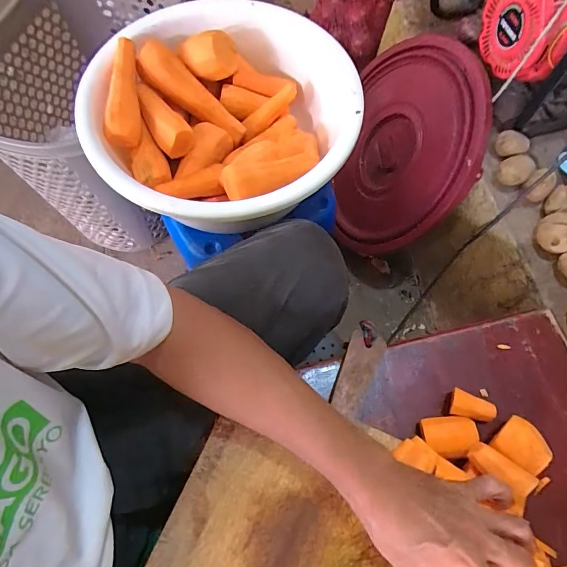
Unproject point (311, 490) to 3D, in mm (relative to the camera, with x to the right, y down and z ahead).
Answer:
(28, 207, 381)

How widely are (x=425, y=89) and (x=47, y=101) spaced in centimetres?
81.9

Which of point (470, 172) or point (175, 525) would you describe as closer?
point (175, 525)

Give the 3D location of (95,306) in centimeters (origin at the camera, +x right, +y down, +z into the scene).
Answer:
(-13.3, 1.7, 27.4)

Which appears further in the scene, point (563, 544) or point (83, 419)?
point (563, 544)

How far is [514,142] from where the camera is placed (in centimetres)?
68.2

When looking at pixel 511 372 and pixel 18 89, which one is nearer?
pixel 511 372

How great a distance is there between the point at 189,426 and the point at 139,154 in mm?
371

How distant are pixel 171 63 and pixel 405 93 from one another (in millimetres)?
544

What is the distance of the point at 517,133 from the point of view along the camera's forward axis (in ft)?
2.263

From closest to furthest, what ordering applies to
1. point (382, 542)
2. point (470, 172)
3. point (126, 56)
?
point (382, 542) → point (126, 56) → point (470, 172)

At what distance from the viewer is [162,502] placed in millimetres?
371

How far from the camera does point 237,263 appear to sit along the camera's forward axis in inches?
16.70

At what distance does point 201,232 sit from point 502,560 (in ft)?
1.670

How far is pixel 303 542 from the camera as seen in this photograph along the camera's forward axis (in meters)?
0.364

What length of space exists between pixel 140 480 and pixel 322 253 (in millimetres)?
293

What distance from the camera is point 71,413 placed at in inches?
12.35

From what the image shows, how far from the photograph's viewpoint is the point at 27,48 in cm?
77.8

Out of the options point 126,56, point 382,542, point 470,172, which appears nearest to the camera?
point 382,542

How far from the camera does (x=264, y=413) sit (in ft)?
1.102

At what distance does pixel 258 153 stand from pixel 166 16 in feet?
0.941

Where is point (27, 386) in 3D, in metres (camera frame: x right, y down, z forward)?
(-0.172, 0.069, 0.256)

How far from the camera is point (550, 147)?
2.466ft
